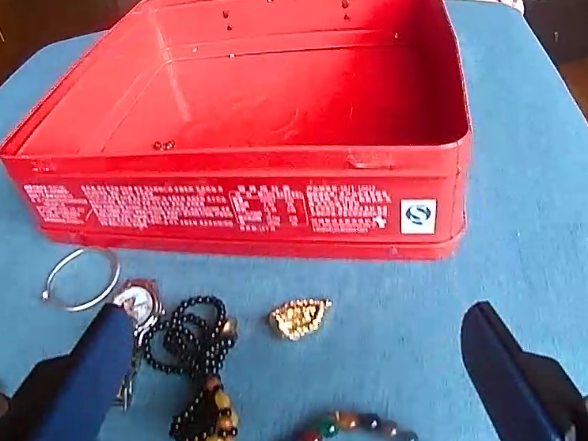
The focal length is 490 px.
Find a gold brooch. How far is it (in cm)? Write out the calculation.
Location: (300, 316)
Edge pixels: (272, 329), (331, 303)
Apparent span = √((331 - 272)² + (329 - 303)²) = 64 px
Actual span ≈ 2.9 cm
Depth = focal length · actual span / apparent span = 490 · 2.9 / 64 = 22.2 cm
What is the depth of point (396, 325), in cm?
20.3
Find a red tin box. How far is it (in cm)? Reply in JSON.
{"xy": [233, 211], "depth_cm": 22.4}
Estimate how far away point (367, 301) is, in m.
0.215
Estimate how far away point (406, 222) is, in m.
0.211
